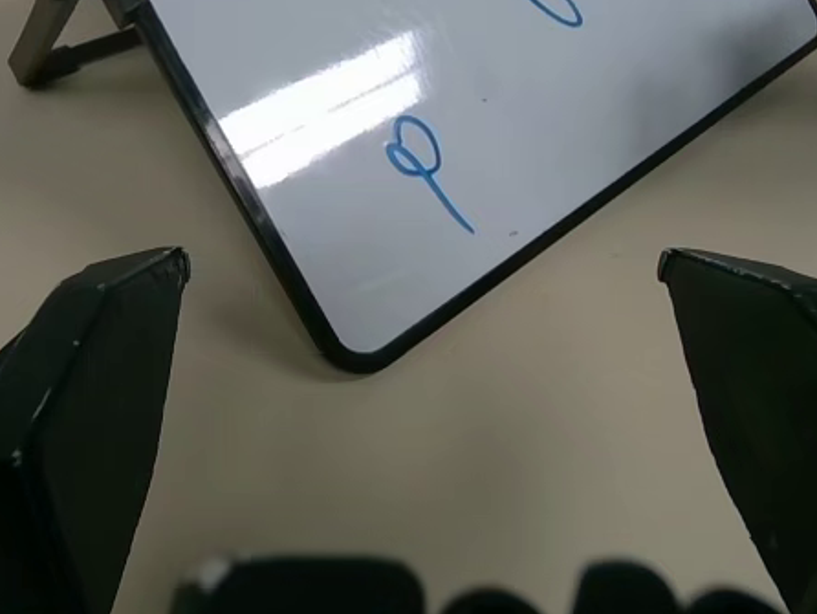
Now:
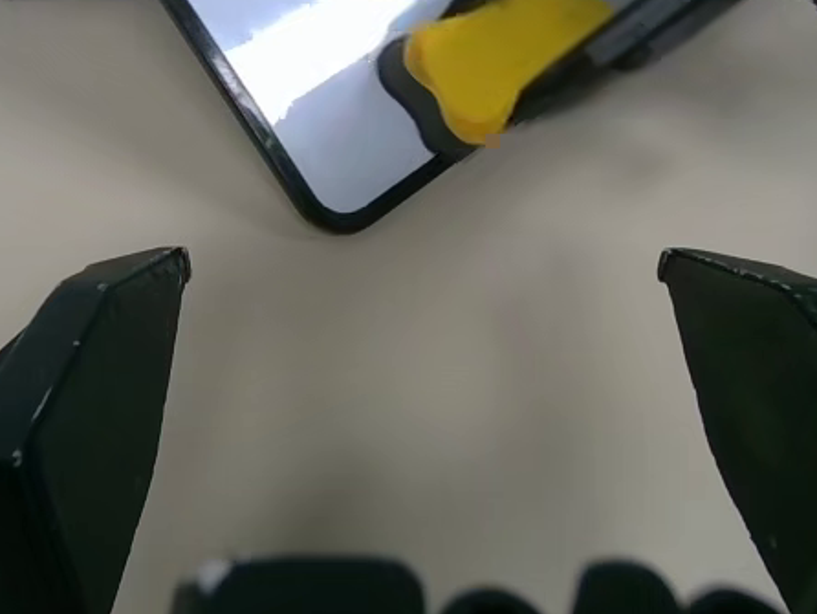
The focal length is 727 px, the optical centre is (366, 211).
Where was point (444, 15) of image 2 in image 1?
moved
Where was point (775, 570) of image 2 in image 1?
on the gripper
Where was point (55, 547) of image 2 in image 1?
on the gripper
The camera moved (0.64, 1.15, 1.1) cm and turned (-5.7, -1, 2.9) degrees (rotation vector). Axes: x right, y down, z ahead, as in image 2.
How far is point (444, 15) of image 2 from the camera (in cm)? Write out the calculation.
Same point in image 1: it moved, so can't triangulate
Depth by eye ~ 17.3 cm
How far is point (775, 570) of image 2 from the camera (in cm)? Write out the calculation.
Same point in image 1: it moves with the camera, so can't triangulate
Depth by eye ~ 7.4 cm
